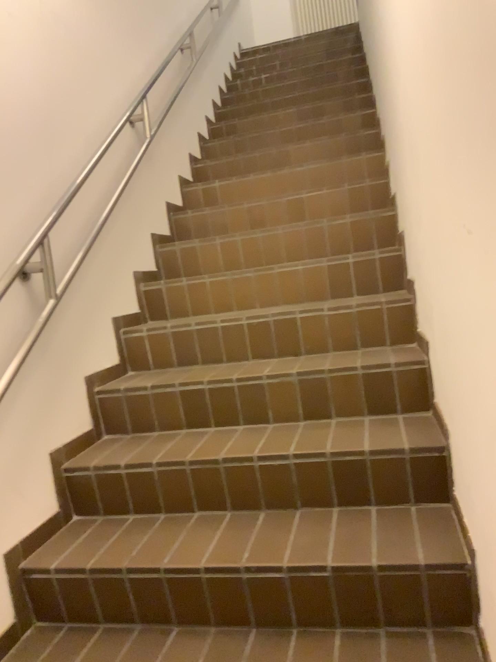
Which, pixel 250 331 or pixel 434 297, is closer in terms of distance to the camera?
pixel 434 297

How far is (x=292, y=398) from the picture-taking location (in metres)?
1.88

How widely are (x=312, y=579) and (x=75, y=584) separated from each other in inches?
25.4

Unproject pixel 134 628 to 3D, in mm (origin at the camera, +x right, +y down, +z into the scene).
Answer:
(-297, 804, 1464)

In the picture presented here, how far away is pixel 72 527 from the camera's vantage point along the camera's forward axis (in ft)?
5.50

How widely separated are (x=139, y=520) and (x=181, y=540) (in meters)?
0.22

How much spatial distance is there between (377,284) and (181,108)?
74.9 inches

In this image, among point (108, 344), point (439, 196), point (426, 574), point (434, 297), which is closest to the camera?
point (439, 196)

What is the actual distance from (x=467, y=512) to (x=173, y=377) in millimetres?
1146

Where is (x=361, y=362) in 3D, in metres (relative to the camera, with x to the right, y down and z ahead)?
(0.38, 0.13, 1.84)

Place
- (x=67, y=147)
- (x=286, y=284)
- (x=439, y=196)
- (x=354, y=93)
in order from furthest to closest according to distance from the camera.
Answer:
(x=354, y=93) → (x=286, y=284) → (x=67, y=147) → (x=439, y=196)

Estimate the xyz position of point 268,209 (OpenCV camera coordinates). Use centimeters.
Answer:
(11, -59, 288)

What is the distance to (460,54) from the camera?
0.78 meters

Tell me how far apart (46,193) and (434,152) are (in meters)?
1.29

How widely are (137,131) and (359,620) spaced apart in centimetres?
228

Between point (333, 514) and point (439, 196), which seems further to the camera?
point (333, 514)

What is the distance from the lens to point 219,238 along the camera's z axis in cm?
282

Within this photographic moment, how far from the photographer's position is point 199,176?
3449 mm

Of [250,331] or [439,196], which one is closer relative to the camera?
[439,196]

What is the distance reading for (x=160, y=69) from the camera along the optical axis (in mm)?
3125

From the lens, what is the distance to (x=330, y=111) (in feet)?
12.6

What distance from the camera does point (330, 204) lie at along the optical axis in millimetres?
2807

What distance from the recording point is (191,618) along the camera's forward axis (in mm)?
1432
